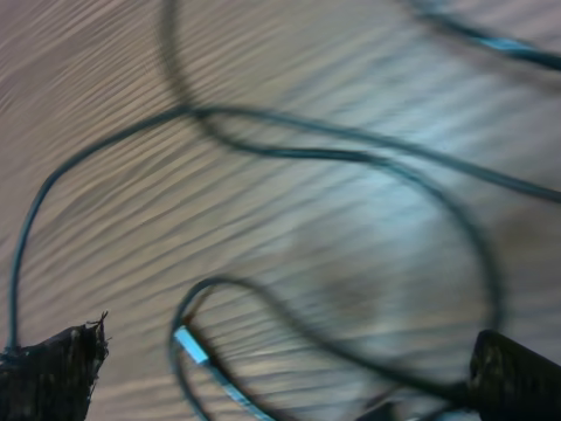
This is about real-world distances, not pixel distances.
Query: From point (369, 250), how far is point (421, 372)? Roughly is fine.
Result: 6 centimeters
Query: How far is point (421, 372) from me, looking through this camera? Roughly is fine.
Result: 16 centimeters
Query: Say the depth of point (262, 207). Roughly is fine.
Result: 19 centimeters
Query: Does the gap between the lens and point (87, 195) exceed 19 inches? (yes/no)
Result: No
